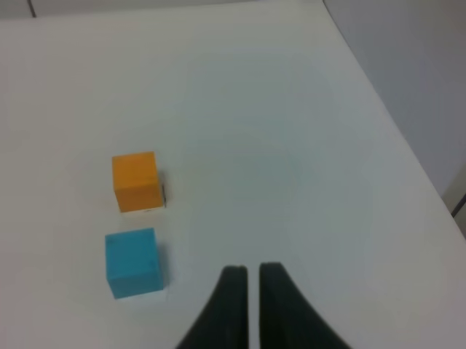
How far across, left or right, is the orange block from the jaws?
In the left-right direction, the orange block is displaced from the claw by 8.5 centimeters left.
Distance, please: fingertips to the blue cube.
The blue cube is located 26.2 centimeters from the end effector's fingertips.
What forward advance puts the fingertips level with the orange block?
The approach-axis offset between the TCP and the orange block is 27.8 centimeters.
